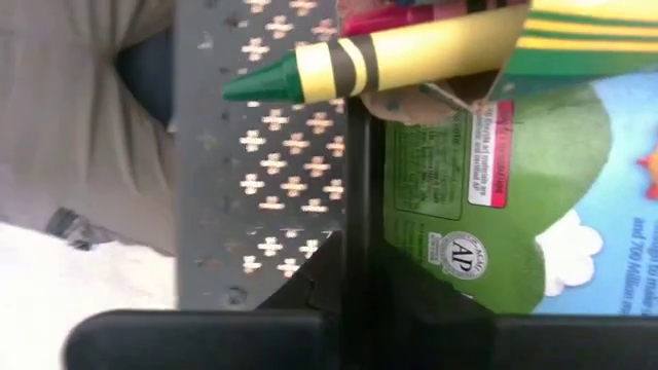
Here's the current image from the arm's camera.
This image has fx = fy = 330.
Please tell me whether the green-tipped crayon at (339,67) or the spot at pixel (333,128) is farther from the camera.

My answer is the spot at pixel (333,128).

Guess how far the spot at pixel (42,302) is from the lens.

That's 81.4 cm.

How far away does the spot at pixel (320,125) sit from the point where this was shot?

It's roughly 12.4 cm from the lens.

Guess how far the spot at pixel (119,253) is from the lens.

Its depth is about 98.4 cm.

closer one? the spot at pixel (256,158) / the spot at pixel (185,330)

Going with the spot at pixel (185,330).

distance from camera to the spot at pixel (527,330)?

Its depth is about 3.4 cm.

